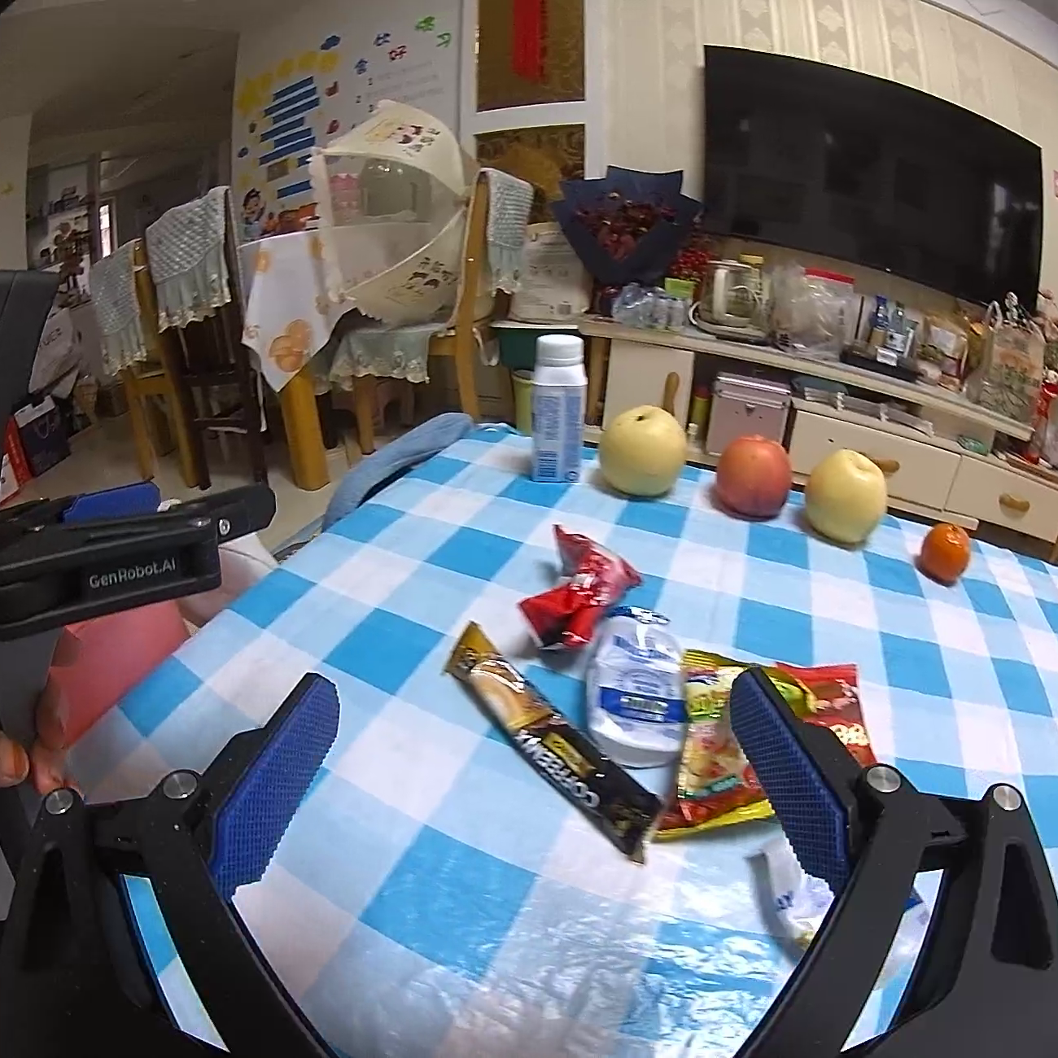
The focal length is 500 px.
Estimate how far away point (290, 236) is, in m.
1.028
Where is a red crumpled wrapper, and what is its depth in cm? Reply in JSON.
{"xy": [577, 598], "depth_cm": 27.9}
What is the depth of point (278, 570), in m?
0.349
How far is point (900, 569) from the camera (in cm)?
35.6
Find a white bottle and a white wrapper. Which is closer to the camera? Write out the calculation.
White bottle: pixel (558, 419), depth ≈ 43.9 cm
White wrapper: pixel (791, 895), depth ≈ 15.5 cm
Compare the depths: 15.5 < 43.9
Closer: white wrapper
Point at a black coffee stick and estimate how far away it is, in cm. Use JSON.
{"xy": [555, 749], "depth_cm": 21.8}
